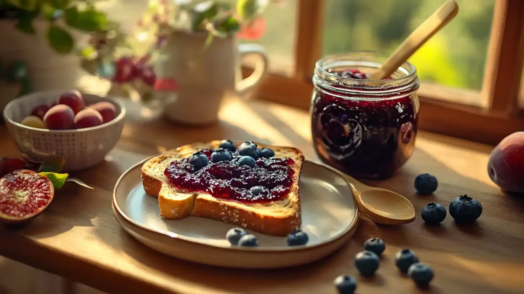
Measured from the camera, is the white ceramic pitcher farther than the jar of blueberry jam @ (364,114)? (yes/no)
Yes.
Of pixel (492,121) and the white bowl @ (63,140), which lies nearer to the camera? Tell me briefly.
The nearer one is the white bowl @ (63,140).
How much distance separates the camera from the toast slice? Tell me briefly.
Around 64 cm.
